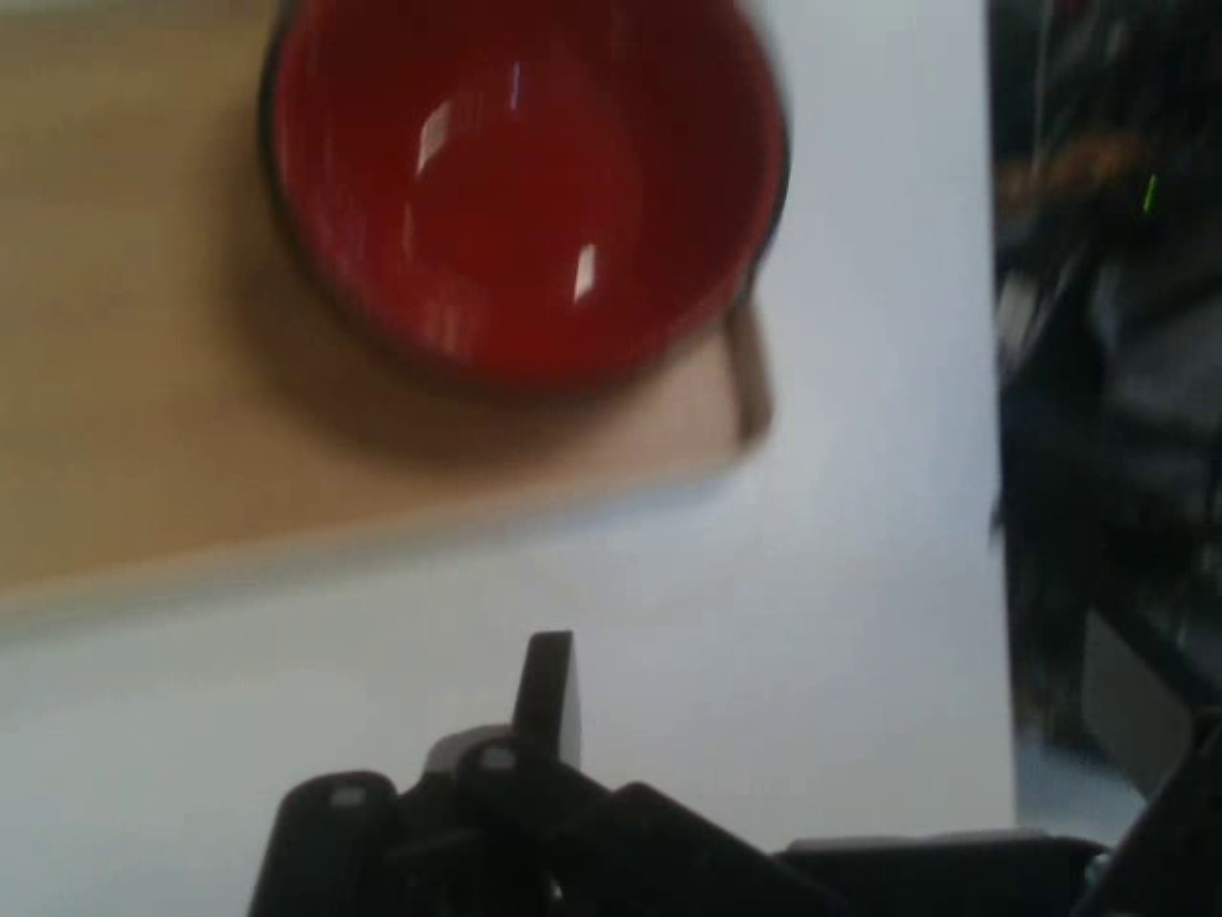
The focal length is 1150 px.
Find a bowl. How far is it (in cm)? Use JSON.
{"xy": [531, 186], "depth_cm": 39.4}
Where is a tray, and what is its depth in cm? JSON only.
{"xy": [193, 411], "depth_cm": 37.6}
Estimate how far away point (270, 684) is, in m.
0.369
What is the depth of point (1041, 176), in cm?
75.1
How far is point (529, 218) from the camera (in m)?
0.392
